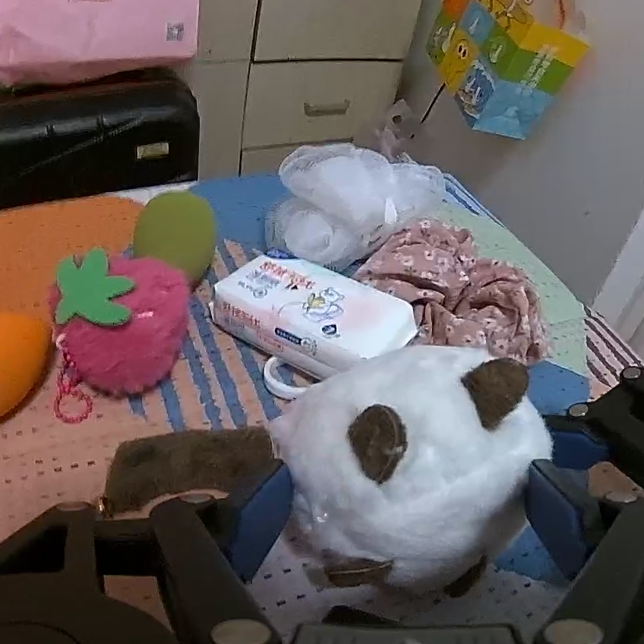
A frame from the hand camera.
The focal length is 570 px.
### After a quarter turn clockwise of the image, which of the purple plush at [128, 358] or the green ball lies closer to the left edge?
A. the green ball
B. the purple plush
B. the purple plush

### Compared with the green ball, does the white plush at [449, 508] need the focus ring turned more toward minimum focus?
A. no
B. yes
B. yes

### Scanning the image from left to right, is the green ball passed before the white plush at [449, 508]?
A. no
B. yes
B. yes

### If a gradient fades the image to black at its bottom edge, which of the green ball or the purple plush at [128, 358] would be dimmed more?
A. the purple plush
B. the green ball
A. the purple plush

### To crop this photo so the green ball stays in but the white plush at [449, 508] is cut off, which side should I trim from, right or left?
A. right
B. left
A. right

